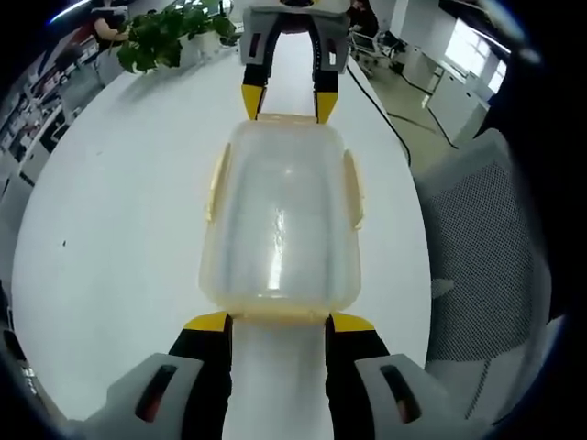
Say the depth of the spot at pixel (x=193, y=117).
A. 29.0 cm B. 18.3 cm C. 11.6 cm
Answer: A. 29.0 cm
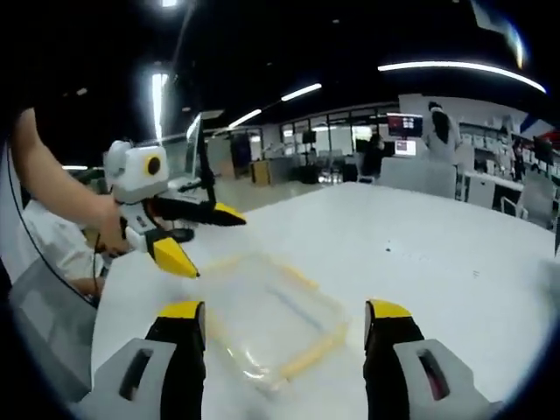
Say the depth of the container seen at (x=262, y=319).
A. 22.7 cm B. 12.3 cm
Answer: A. 22.7 cm
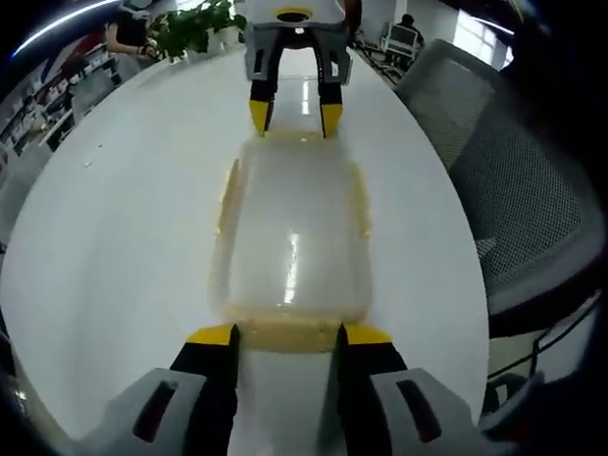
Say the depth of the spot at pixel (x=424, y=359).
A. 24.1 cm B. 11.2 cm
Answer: B. 11.2 cm
